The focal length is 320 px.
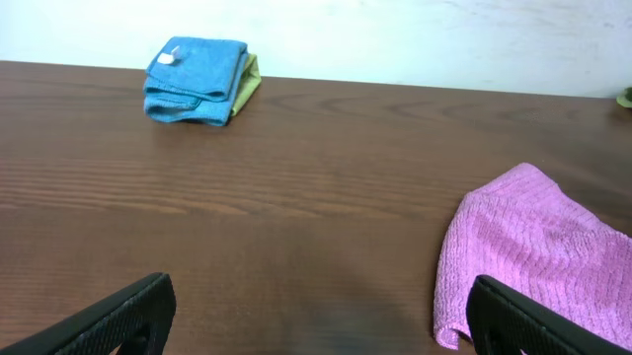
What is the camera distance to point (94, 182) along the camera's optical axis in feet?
1.139

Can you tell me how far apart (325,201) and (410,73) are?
0.391 meters

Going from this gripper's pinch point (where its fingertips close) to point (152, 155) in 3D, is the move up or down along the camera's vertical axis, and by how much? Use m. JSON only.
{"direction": "up", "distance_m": 0.062}

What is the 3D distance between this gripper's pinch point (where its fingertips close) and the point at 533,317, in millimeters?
55

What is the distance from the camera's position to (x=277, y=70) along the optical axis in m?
0.612

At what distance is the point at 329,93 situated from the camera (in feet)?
1.858

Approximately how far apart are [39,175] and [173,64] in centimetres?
21.3

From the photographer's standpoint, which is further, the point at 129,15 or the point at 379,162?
the point at 129,15

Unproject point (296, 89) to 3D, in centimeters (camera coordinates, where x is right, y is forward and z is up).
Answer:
(-3.8, 56.8, 15.8)

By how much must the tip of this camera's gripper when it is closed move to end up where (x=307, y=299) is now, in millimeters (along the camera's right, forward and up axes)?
(-8, 165, -65)

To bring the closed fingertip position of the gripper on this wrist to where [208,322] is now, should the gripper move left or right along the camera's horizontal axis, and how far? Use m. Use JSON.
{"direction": "left", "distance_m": 0.081}

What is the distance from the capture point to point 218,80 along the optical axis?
44.3cm

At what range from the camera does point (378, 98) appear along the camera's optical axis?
0.566 m

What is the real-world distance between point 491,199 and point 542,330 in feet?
1.059

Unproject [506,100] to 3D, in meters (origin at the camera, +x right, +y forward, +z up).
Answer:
(0.356, 0.603, 0.149)

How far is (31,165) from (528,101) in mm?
781

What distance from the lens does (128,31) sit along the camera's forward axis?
22.12 inches

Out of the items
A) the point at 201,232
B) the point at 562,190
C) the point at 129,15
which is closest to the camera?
the point at 201,232

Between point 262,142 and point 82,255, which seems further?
point 262,142

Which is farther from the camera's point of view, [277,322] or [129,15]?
[129,15]

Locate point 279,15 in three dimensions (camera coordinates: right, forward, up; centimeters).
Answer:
(-6.7, 55.6, 28.5)

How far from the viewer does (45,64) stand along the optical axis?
575mm

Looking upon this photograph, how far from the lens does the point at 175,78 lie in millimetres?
433

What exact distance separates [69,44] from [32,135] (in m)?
0.264

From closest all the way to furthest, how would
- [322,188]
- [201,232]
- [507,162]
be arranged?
[201,232] < [322,188] < [507,162]

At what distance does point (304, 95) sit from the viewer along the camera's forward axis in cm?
55.2

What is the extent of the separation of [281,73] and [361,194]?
356mm
